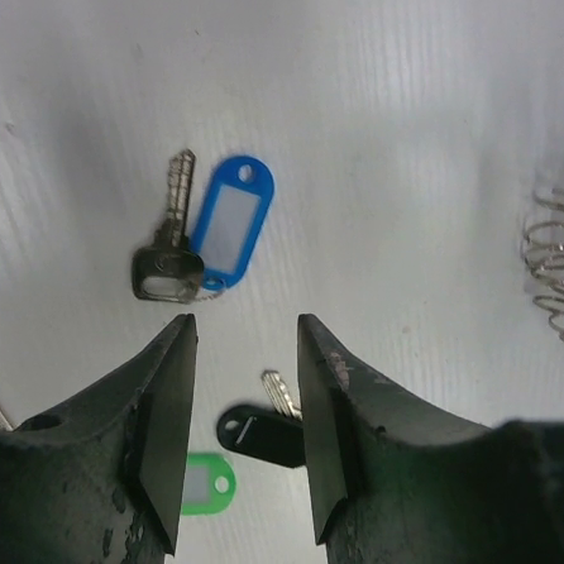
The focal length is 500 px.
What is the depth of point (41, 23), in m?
0.135
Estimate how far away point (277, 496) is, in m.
0.224
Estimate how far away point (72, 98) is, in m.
0.144
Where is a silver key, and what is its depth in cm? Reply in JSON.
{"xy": [276, 387], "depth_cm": 20.3}
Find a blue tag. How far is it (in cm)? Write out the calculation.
Position in the image: (239, 194)
Edge pixels: (207, 289), (251, 157)
Span in the image = sqrt((251 - 207)**2 + (289 - 157)**2) = 139 px
Actual span ~ 4.9 cm
Distance from the camera = focal length * actual span / span in the image = 500 * 4.9 / 139 = 17.6 cm
